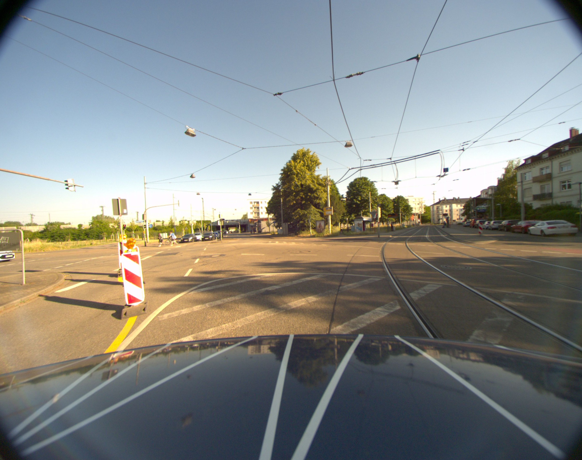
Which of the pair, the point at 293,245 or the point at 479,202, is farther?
the point at 479,202

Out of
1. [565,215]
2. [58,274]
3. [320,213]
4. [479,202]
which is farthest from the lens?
[479,202]

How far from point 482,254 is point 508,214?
141ft

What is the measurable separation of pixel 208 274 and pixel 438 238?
20798 millimetres

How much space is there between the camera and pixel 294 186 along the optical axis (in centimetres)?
3677

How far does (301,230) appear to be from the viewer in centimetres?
3712

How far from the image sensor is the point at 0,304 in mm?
5118

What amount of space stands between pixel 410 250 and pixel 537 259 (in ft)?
16.0

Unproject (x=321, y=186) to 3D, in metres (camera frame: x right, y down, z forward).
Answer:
(5.11, -7.90, 35.48)

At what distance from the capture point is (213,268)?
9.14 meters

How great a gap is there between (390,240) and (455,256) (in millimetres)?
10742

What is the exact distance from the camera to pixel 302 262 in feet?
30.2

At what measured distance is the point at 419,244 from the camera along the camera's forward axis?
48.7ft

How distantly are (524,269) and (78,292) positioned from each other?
14.1 metres

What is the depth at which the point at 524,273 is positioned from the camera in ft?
19.8

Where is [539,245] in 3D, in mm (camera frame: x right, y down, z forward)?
(14946, 772, 12347)

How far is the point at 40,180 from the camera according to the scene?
41.8ft

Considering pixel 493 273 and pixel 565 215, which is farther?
pixel 565 215

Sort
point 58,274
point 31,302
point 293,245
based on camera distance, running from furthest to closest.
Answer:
point 293,245
point 58,274
point 31,302

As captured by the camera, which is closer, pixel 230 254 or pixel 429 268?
pixel 429 268

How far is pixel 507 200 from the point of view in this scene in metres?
50.1

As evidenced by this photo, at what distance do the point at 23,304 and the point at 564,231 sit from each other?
102 ft

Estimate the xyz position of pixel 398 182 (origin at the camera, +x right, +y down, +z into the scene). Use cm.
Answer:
(917, -426, 1765)
